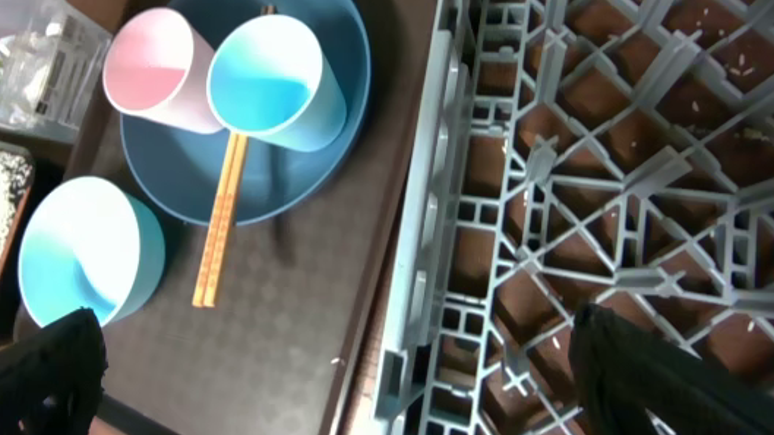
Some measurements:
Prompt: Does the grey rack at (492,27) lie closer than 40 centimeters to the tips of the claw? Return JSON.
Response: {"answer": true}

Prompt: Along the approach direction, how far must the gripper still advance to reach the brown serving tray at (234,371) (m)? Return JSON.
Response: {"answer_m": 0.181}

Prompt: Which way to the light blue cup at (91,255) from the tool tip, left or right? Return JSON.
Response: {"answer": "left"}

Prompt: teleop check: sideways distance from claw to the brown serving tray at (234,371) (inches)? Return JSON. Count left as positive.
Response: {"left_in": 2.7}

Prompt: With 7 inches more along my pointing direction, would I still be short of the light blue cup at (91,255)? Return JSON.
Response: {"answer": true}

